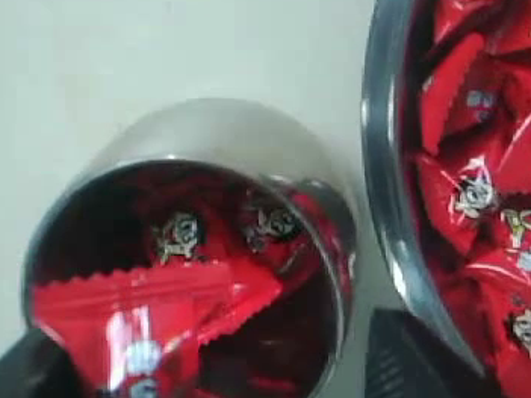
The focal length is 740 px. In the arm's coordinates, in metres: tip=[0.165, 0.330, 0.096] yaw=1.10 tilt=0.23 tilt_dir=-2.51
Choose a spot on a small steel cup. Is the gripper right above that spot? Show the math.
Small steel cup: pixel (239, 141)
Where the gripper would land: (228, 362)
Error right in the image ≈ -0.008 m
Error up in the image ≈ 0.024 m
Image right, in the arm's axes = (cos(yaw), sin(yaw)) = (cos(1.10), sin(1.10)) = (0.454, 0.891)
Image up, in the arm's axes = (-sin(yaw), cos(yaw)) = (-0.891, 0.454)
Move = error right × image right + error up × image up = -0.008 × (0.454, 0.891) + 0.024 × (-0.891, 0.454) = (-0.025, 0.004) m
New position = tip + move = (0.165, 0.330) + (-0.025, 0.004) = (0.140, 0.334) m
Distance to move = √((-0.025)² + 0.004²) = 0.025 m
Lined up (within 0.02 m)? 0.025 ≥ 0.02, so no
